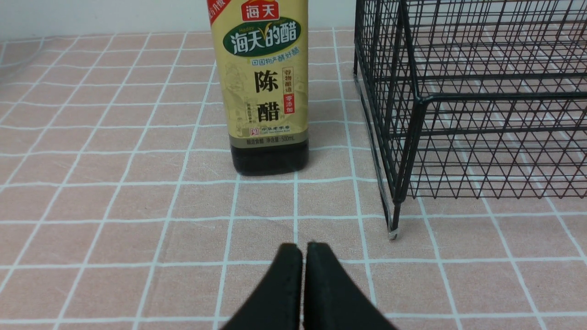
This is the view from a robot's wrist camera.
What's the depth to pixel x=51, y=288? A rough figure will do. ~28 centimetres
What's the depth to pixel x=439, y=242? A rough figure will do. ~30 centimetres
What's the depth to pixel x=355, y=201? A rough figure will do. ~33 centimetres
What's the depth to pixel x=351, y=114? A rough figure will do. ~42 centimetres
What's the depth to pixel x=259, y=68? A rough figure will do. ~29 centimetres
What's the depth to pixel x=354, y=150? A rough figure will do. ~38 centimetres
